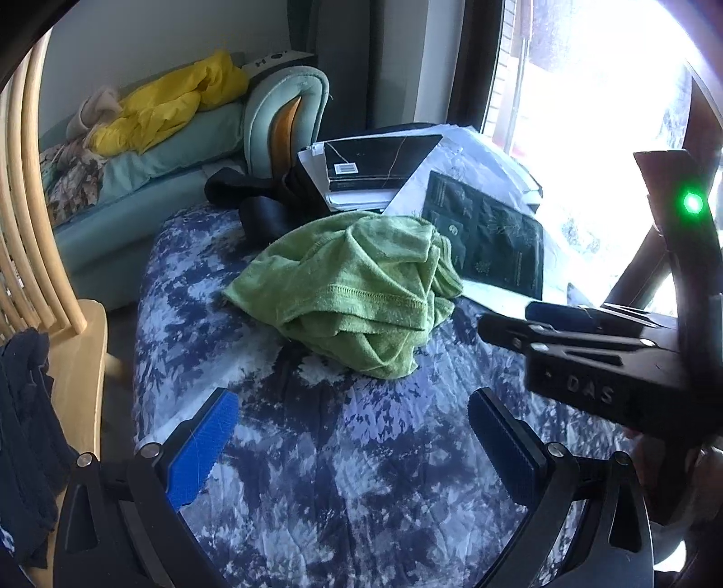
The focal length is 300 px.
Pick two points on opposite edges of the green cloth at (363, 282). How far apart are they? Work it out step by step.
True span ≈ 18.7 cm
Edge pixels: (279, 239), (441, 322)
Apparent span = √((441 - 279)² + (322 - 239)²) = 182 px
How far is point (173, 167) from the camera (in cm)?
53.3
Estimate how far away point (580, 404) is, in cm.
7.9
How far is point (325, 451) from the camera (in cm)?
22.4
